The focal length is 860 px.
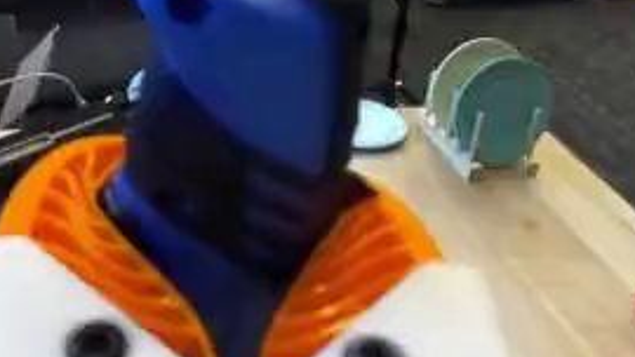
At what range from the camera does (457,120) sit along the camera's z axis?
903 millimetres

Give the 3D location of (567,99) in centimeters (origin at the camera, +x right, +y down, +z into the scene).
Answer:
(91.1, -29.4, 326.2)

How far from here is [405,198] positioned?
2.858 ft

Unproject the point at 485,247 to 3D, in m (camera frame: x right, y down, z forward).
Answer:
(0.152, 0.063, 0.815)

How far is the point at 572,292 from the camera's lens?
2.533 ft

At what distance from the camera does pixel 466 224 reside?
33.33 inches

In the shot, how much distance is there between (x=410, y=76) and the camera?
129.48 inches

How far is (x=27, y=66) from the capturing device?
3.888 feet

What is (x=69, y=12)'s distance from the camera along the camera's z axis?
2.111 meters

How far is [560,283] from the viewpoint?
78.3cm

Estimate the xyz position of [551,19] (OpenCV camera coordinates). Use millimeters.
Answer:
(1051, -725, 3993)

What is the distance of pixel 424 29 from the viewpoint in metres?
3.715

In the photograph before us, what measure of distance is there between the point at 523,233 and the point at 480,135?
0.404 feet

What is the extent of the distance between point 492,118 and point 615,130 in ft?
7.689
